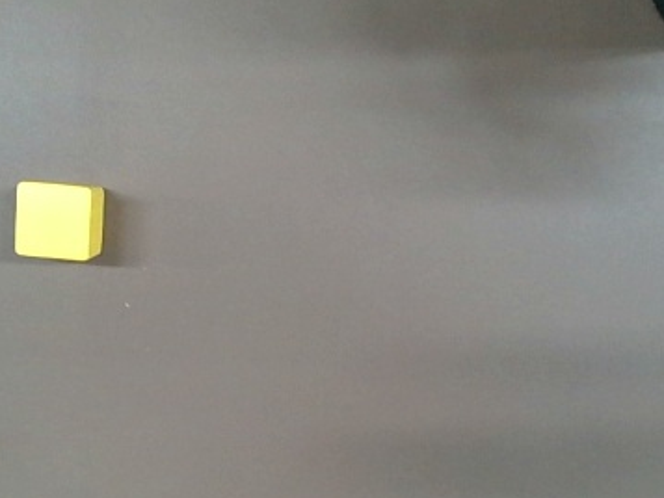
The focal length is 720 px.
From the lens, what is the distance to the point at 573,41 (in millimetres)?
551

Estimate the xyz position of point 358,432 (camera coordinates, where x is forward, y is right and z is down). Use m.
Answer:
(0.556, 0.020, 0.143)

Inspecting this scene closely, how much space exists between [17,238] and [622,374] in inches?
18.18

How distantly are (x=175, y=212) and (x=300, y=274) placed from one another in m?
0.103

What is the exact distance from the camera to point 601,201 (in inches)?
22.21

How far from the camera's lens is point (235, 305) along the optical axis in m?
0.535

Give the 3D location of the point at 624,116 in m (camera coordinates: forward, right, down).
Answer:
(0.560, 0.211, -0.095)

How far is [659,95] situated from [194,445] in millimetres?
432

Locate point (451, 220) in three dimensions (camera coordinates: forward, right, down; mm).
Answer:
(551, 87, -20)

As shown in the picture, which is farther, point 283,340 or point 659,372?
point 659,372

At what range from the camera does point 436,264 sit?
55.2 centimetres

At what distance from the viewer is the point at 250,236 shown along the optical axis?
0.533m

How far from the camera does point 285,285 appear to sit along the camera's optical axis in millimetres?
539

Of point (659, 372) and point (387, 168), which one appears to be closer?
point (387, 168)

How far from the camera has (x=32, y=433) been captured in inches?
20.60

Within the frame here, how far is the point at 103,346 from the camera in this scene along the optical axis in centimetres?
52.5

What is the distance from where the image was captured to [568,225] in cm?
56.2

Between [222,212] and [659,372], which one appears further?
[659,372]

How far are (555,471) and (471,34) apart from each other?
0.341 meters

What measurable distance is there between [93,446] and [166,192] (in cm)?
20.4

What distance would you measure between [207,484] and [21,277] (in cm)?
21.3
